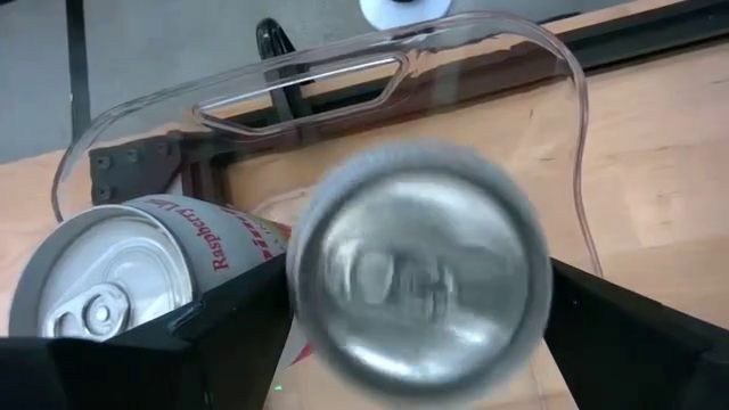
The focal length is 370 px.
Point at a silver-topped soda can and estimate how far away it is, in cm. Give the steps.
Location: (416, 268)
Endpoints: (288, 271), (551, 271)
Span in the image = 551 - 288 = 263 px
Real span ≈ 6.2 cm
Depth = focal length * real span / span in the image = 370 * 6.2 / 263 = 8.7 cm
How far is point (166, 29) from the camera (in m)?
1.160
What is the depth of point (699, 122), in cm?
19.2
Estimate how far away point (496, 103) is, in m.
0.211
